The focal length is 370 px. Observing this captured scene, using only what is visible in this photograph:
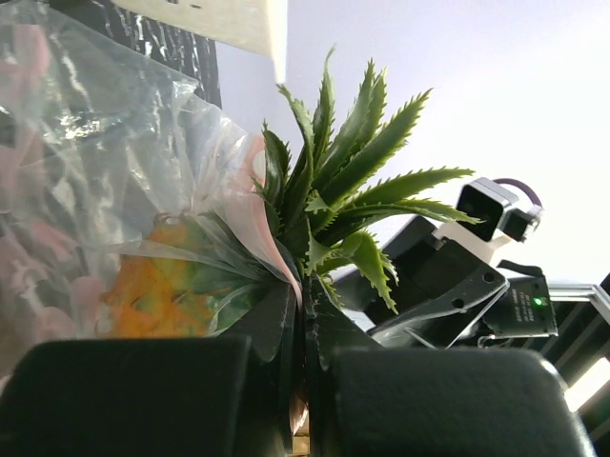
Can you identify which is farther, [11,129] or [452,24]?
[452,24]

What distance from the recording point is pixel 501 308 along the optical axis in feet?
1.12

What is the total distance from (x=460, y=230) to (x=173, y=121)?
269 millimetres

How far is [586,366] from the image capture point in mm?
1925

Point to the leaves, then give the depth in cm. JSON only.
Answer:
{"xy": [352, 187], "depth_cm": 13.4}

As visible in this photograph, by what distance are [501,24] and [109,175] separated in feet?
1.99

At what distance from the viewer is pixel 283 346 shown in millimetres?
77

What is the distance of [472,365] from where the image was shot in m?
0.03

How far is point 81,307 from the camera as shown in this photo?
17.7 centimetres

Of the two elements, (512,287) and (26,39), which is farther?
(512,287)

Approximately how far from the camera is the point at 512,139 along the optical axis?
67.6 cm

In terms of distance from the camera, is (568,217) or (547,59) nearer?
(547,59)

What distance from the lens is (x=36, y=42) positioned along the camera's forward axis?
6.39 inches

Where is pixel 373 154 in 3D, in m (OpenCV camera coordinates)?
(0.023, -0.027, 0.129)

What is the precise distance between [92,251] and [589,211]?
3.089ft

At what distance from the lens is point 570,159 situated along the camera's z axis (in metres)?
0.71

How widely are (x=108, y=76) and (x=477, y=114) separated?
1.994 ft

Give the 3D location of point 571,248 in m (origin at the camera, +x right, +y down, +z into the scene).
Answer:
(0.619, 0.040, 0.859)
